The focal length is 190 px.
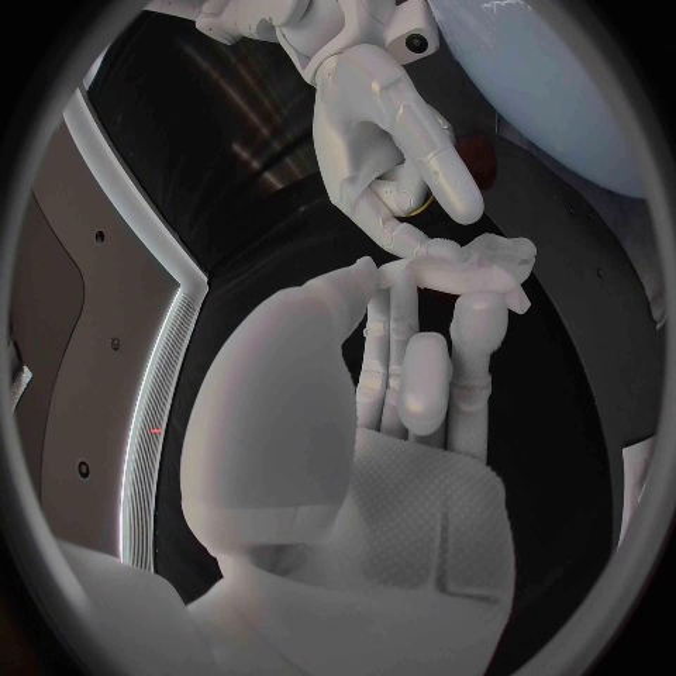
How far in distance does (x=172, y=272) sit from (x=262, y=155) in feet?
2.858

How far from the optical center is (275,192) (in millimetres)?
965

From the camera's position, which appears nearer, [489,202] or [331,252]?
[489,202]

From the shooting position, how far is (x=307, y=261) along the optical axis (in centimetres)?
86.2

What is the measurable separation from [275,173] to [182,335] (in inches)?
41.54

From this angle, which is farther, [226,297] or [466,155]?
[226,297]

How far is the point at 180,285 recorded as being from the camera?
106.4 centimetres

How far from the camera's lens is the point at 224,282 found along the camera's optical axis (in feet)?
3.892

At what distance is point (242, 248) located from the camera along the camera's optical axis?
120.5 cm

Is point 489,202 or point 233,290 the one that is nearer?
point 489,202

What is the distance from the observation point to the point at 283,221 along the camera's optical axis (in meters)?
1.113

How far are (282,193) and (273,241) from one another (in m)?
0.242

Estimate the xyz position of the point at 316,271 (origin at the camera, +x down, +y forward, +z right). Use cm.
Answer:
(-25.2, 81.4, -10.1)

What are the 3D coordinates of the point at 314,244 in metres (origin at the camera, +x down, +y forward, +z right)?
(-0.387, 0.889, -0.120)

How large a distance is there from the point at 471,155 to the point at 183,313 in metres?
1.601

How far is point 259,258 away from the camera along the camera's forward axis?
3.500 ft

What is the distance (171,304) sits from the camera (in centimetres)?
100.0

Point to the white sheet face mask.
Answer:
(483, 269)
